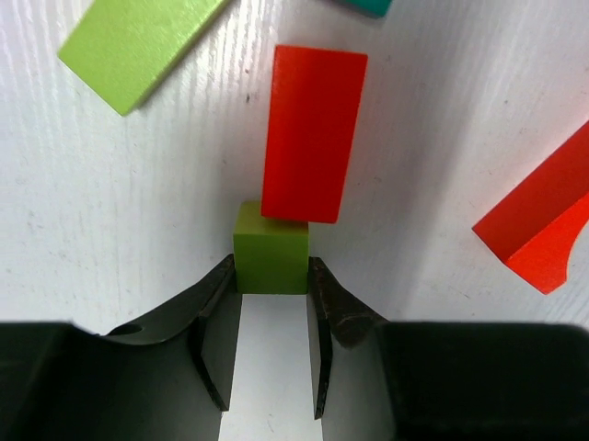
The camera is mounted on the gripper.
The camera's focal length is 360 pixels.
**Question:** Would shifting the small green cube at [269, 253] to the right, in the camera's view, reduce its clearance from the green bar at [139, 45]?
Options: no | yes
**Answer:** no

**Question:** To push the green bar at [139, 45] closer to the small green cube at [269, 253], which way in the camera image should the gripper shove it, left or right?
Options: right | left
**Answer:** right

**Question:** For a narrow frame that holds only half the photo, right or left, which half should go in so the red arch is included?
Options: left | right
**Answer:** right

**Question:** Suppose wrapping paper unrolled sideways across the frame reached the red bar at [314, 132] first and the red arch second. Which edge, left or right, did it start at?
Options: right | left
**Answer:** left

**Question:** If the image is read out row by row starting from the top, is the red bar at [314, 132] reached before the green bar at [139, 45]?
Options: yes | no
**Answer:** no

